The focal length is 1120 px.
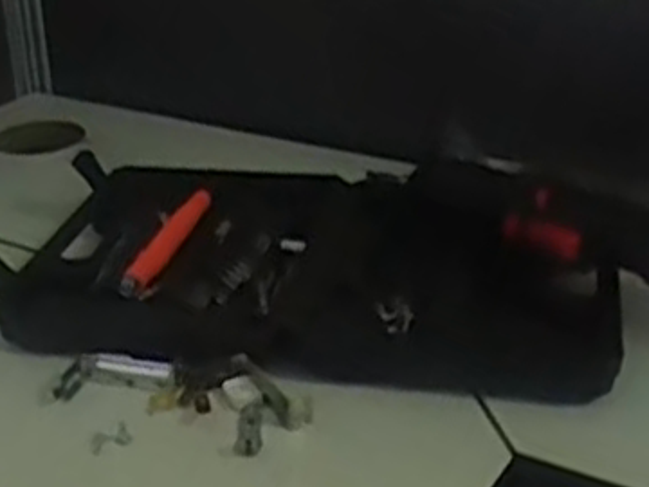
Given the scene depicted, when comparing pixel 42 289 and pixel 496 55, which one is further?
pixel 496 55

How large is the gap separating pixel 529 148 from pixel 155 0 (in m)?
0.316

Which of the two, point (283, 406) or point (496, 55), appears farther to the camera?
point (496, 55)

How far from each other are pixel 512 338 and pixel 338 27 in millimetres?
293

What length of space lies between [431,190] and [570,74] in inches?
4.83

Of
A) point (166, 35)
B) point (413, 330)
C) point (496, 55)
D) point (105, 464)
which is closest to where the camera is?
point (105, 464)

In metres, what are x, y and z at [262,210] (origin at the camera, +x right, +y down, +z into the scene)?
(-0.041, -0.022, 0.735)

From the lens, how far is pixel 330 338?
0.599m

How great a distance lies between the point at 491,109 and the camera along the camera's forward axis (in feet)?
2.554

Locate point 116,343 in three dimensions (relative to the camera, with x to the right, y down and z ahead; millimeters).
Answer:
(-113, 54, 604)

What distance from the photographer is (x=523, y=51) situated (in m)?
0.724

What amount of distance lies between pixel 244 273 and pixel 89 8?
14.48 inches

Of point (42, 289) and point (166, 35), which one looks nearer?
point (42, 289)

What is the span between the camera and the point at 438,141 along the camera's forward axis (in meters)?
0.828

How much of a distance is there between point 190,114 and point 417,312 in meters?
0.388

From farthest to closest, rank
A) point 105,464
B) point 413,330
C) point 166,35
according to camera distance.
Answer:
1. point 166,35
2. point 413,330
3. point 105,464

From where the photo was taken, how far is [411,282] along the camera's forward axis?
0.645 metres

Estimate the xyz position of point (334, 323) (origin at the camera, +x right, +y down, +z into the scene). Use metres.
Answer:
(0.005, 0.043, 0.607)

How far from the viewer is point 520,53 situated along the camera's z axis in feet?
2.381

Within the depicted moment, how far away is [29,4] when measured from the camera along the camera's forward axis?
1.012 meters

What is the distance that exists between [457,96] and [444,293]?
19.9cm

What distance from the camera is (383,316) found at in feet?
2.036

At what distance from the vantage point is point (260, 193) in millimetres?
751
